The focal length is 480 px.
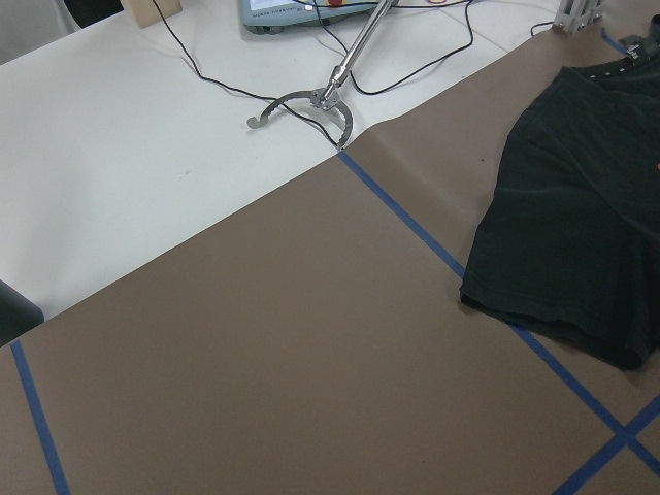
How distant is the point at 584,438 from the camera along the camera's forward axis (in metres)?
0.387

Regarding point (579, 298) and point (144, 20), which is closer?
point (579, 298)

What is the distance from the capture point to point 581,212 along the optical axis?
0.499m

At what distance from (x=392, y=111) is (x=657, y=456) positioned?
0.560 meters

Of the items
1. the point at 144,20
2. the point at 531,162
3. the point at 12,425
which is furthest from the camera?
the point at 144,20

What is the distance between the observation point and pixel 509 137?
21.97 inches

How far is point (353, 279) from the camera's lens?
1.584 ft

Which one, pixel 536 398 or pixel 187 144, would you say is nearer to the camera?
pixel 536 398

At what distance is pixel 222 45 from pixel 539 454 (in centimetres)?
82.1

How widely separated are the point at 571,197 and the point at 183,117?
59.1 centimetres

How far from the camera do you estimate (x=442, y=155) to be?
22.08 inches

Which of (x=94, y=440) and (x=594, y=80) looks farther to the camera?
(x=594, y=80)

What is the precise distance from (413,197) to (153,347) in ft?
1.020

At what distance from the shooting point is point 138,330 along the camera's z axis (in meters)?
0.474

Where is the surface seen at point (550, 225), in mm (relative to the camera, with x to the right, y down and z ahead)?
(227, -26, 495)

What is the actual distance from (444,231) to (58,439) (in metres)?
0.416

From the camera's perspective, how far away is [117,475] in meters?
0.404

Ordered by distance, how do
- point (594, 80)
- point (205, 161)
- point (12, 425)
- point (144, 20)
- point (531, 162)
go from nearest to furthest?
point (12, 425)
point (531, 162)
point (594, 80)
point (205, 161)
point (144, 20)

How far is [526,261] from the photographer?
1.557 feet

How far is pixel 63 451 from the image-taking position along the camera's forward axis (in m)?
0.419

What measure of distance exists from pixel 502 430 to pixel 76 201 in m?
0.640

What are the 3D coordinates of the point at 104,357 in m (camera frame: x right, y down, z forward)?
(-0.218, 0.103, 0.462)

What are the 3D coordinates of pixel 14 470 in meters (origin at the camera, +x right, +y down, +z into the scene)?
(-0.274, 0.192, 0.413)
